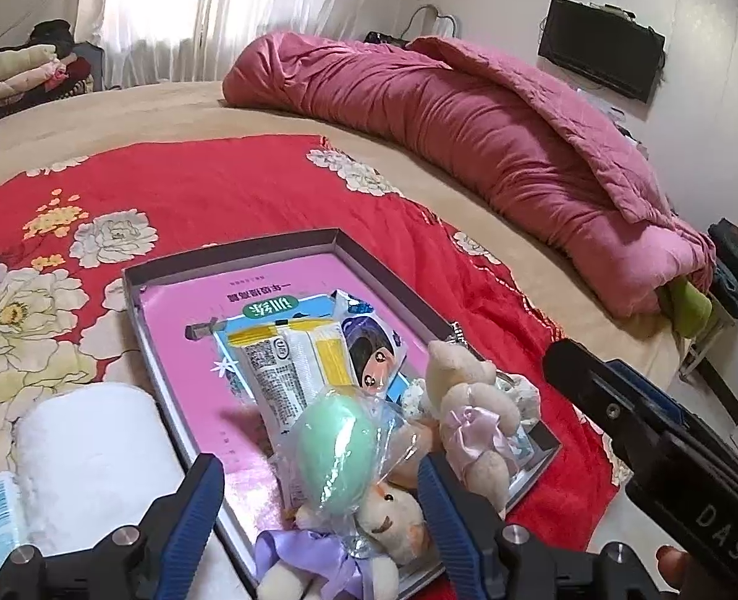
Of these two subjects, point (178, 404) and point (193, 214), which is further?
point (193, 214)

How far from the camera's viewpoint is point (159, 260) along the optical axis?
286 mm

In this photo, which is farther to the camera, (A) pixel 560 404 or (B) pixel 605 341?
(B) pixel 605 341

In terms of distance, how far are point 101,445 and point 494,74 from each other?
0.850 metres

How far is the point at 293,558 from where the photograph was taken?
130 millimetres

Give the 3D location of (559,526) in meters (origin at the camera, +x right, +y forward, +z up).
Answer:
(0.143, 0.211, -0.152)

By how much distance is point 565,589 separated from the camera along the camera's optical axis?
57 mm

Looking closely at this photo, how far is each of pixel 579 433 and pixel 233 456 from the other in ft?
0.946

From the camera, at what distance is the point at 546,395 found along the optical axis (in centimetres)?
31.9

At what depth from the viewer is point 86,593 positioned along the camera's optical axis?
0.146ft

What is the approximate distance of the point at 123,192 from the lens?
43.3 cm

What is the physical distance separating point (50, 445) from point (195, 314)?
0.583 feet

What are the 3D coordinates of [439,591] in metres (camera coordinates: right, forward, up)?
(0.044, 0.158, -0.153)

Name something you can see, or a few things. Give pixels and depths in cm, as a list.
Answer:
- red blanket (216, 187): 49.1 cm
- grey tray (227, 256): 33.2 cm

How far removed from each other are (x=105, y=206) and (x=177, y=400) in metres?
0.344

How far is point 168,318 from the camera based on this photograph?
0.890 ft

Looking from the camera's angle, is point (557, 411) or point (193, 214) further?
point (193, 214)

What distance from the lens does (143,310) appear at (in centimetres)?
26.6
